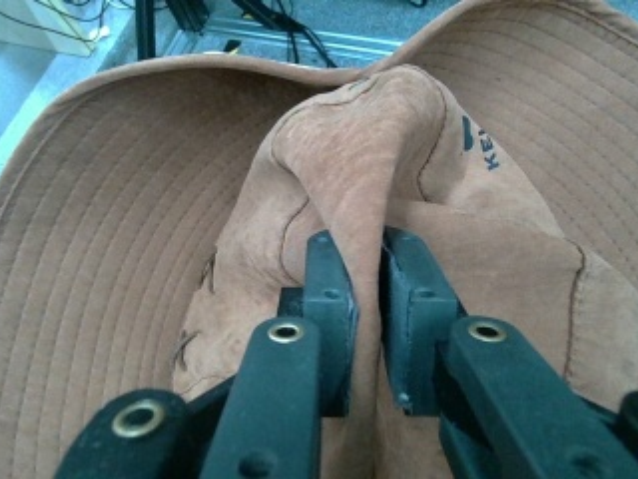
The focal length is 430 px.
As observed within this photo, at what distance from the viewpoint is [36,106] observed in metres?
1.428

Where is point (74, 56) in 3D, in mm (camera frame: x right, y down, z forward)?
(-839, -627, 1473)

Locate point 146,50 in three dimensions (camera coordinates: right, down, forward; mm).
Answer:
(-502, -549, 1251)

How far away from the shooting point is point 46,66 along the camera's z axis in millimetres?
1495

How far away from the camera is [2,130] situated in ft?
4.665

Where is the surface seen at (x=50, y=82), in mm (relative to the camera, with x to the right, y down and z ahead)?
(-910, -532, 1455)

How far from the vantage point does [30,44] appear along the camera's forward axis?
1507mm

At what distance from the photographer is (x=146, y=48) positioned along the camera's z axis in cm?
124.9

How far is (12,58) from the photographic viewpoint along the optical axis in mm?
1541

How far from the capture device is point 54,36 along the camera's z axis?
140.8 cm

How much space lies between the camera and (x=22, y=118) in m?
1.422

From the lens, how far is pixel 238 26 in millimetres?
1428
